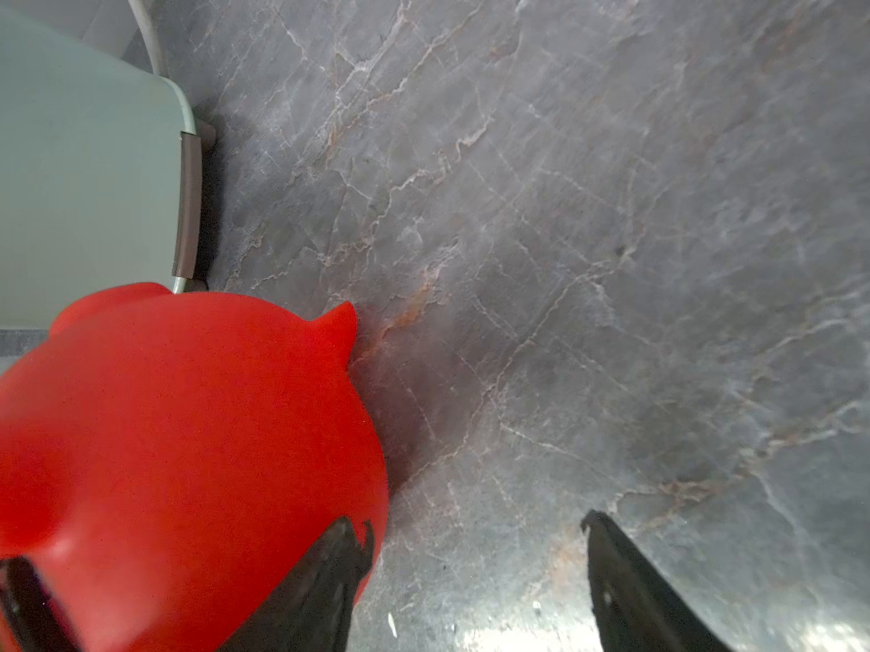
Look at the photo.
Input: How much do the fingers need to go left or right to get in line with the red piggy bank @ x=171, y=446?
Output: 6.6 cm to the left
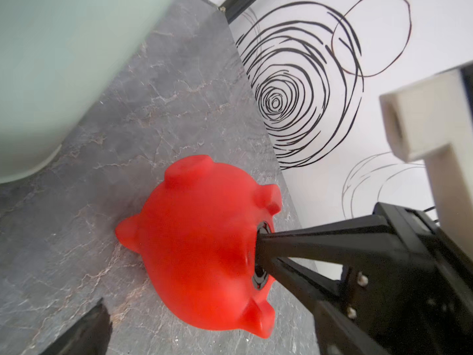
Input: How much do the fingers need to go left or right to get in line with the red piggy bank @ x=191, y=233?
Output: 1.1 cm to the left
